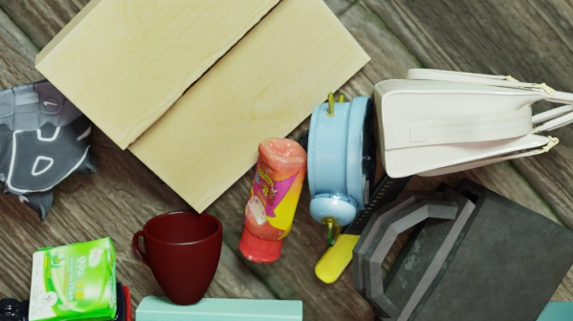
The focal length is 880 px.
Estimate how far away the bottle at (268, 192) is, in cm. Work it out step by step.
Opposite edges: (286, 138), (258, 263)
True span: about 13.8 cm
Span in the image = sqrt((286 - 258)^2 + (263 - 138)^2) = 128 px
Distance from the camera = focal length * true span / span in the image = 880 * 13.8 / 128 = 94.9 cm
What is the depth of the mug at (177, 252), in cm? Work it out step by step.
Opposite edges: (180, 211), (180, 305)
True span: about 10.5 cm
Span in the image = 305 - 211 = 94 px
Distance from the camera = focal length * true span / span in the image = 880 * 10.5 / 94 = 98.3 cm
